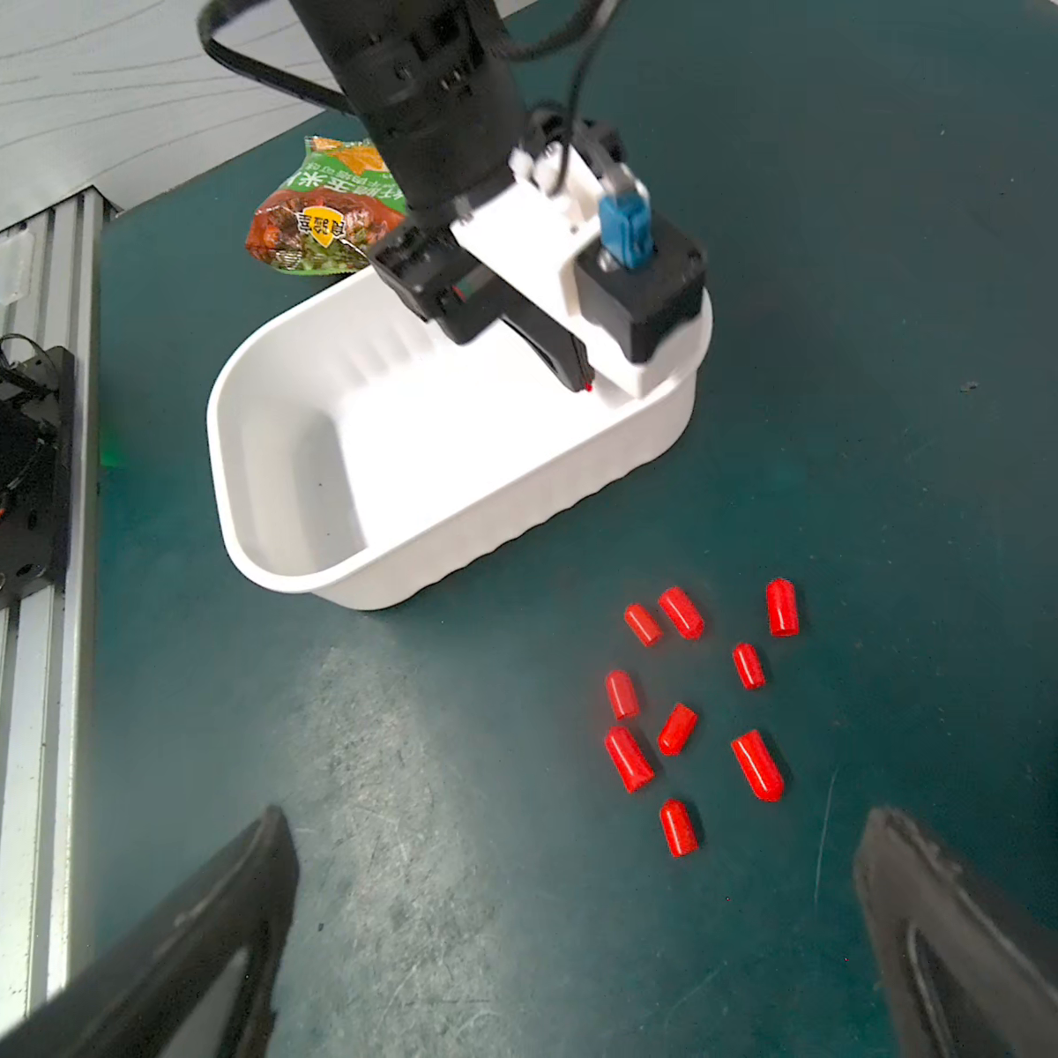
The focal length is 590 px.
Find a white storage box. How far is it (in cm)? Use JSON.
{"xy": [397, 446], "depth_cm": 36.8}
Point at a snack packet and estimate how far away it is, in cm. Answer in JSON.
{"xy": [338, 204], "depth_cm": 40.4}
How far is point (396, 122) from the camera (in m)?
0.200
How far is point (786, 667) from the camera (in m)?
0.269
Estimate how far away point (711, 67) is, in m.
0.488
